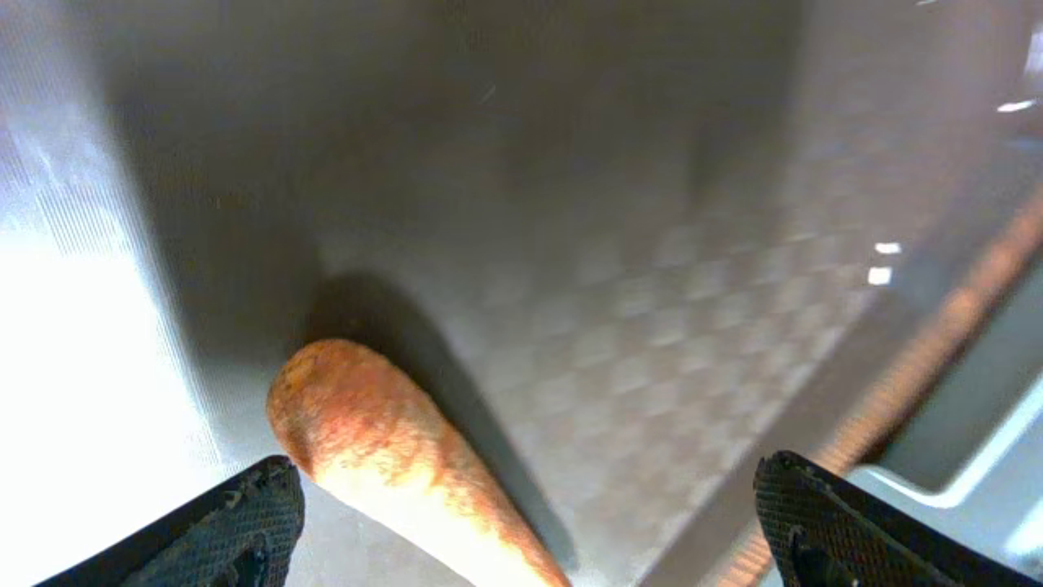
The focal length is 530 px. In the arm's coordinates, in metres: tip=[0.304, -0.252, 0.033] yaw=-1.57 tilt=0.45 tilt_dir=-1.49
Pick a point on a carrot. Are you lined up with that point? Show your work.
Carrot: pixel (367, 437)
Where the gripper would land: (446, 365)
Error right in the picture ≈ -0.023 m
Error up in the picture ≈ 0.001 m
Picture right, in the arm's axes = (cos(yaw), sin(yaw)) = (cos(-1.57), sin(-1.57)) = (0.001, -1.000)
Picture up, in the arm's axes = (-sin(yaw), cos(yaw)) = (1.000, 0.001)
Move = error right × picture right + error up × picture up = -0.023 × (0.001, -1.000) + 0.001 × (1.000, 0.001) = (0.001, 0.023) m
New position = tip + move = (0.304, -0.252) + (0.001, 0.023) = (0.305, -0.229) m
Length of the move = √(0.001² + 0.023²) = 0.023 m
Lined up (within 0.02 m)? 0.023 ≥ 0.02, so no
